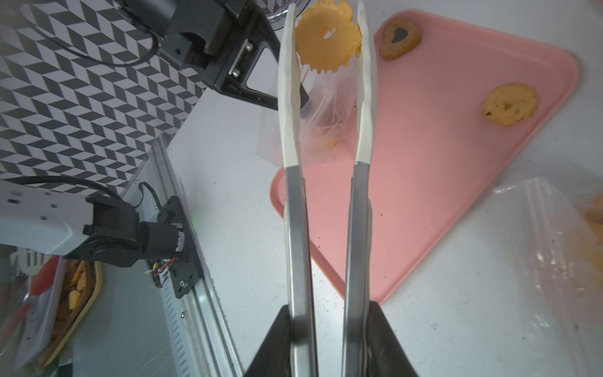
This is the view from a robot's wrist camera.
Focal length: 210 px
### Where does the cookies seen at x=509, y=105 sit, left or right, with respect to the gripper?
Right.

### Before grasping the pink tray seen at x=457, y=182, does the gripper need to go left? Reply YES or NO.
NO.

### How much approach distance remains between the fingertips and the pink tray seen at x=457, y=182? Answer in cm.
13.7 centimeters.

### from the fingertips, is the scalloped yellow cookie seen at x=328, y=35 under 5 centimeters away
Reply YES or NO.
NO.

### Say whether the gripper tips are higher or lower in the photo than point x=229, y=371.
Higher.

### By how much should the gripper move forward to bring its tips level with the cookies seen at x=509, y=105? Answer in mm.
162 millimeters.

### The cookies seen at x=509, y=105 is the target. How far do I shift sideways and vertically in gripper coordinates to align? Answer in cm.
Right: 18.4 centimeters, then up: 7.0 centimeters.

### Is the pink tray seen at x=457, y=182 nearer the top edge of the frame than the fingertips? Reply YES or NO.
YES.

